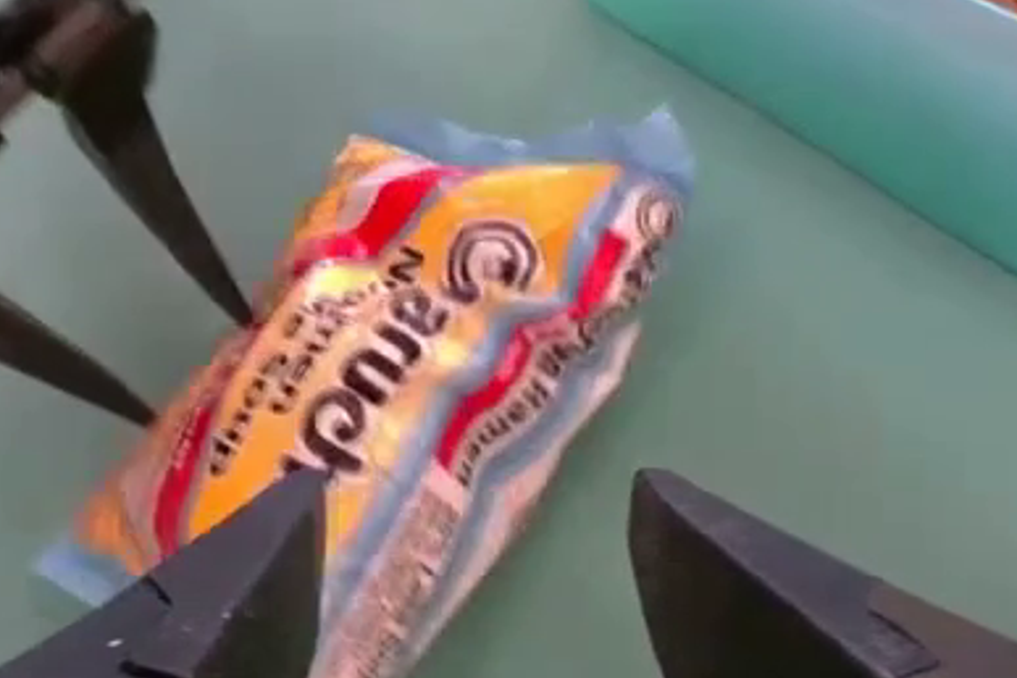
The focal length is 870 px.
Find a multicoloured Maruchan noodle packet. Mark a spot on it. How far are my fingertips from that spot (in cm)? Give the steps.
Where the fingertips would meet: at (501, 525), depth: about 10.9 cm
Multicoloured Maruchan noodle packet: at (416, 377), depth: about 16.6 cm
Ahead = object depth - fingertip depth = 16.6 - 10.9 = 5.7 cm
Right of the fingertips: about -1.1 cm
Down from the fingertips: about -1.9 cm
Distance = sqrt(ahead^2 + right^2 + down^2) = sqrt(5.7^2 + (-1.1)^2 + (-1.9)^2) = 6.1 cm
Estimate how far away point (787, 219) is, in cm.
20.0
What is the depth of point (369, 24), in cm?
29.8
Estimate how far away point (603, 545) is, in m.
0.181
